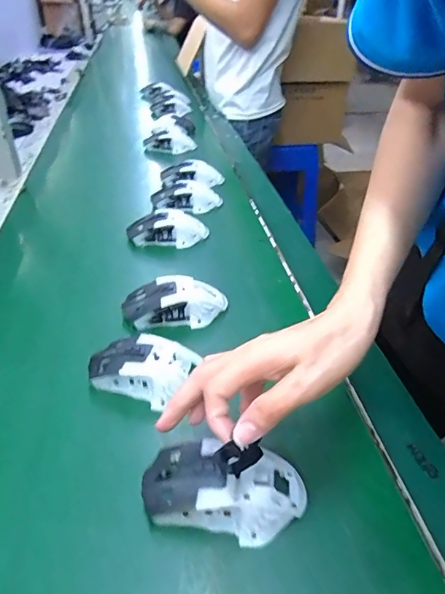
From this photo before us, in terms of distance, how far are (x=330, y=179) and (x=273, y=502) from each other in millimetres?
2477

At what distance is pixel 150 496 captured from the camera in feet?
0.990

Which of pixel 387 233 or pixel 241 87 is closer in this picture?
pixel 387 233

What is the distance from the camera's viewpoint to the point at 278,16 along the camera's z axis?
40.69 inches

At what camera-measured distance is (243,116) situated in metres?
1.161

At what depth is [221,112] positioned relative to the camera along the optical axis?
1186mm

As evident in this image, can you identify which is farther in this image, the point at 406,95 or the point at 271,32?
the point at 271,32

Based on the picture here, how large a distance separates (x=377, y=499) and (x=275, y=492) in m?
0.098

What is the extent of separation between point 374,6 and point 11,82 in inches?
64.13

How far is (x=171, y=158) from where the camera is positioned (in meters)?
0.930

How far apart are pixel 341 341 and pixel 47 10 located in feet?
9.138

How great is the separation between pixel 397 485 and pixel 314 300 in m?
0.271

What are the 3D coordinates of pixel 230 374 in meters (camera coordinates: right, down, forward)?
(0.006, 0.051, 0.278)

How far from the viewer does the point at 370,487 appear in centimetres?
34.2

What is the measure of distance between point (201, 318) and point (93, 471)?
0.232 m

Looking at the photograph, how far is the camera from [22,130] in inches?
40.46

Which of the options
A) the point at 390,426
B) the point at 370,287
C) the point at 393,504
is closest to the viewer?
the point at 370,287

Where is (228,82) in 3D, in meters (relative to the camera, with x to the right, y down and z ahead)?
(0.017, -0.578, 1.138)

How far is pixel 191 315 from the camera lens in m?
0.462

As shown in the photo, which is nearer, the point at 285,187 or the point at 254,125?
the point at 254,125

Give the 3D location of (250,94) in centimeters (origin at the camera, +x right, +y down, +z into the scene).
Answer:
(7.6, -54.7, 113.9)

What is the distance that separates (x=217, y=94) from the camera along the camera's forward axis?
1.180 metres

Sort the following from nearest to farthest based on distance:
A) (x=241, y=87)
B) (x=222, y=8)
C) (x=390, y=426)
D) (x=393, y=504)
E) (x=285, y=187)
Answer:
(x=393, y=504) < (x=390, y=426) < (x=222, y=8) < (x=241, y=87) < (x=285, y=187)
